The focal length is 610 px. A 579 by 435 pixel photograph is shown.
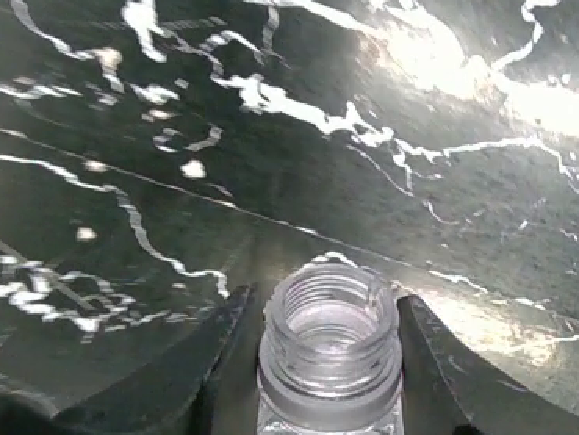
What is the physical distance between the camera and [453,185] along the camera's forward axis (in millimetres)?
228

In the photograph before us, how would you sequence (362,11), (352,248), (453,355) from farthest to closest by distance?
(352,248)
(362,11)
(453,355)

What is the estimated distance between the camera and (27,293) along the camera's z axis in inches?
9.71

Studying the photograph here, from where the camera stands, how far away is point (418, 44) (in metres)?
0.216

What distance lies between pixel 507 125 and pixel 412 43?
0.155ft

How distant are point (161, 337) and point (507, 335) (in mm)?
140

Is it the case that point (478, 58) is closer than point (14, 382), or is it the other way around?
point (478, 58)

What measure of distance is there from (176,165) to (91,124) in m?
0.033

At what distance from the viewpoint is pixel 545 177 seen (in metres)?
0.225

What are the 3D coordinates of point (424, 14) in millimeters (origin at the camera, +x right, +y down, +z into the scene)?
(48, -72, 213)

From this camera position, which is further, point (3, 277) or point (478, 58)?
point (3, 277)

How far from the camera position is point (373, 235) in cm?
23.4

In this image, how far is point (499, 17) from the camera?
212 millimetres

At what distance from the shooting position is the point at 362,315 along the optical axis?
0.458 feet

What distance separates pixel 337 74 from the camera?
22.0 centimetres

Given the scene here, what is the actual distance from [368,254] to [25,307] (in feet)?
0.446

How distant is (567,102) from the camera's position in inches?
8.58

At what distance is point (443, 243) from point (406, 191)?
26 millimetres

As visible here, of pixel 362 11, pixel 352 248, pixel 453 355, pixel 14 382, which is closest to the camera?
pixel 453 355

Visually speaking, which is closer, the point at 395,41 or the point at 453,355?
the point at 453,355

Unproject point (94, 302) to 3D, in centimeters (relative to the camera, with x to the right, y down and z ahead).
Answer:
(-7.6, 3.4, 24.6)

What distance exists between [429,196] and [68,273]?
14.2cm

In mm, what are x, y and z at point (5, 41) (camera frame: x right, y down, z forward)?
(-99, -62, 223)
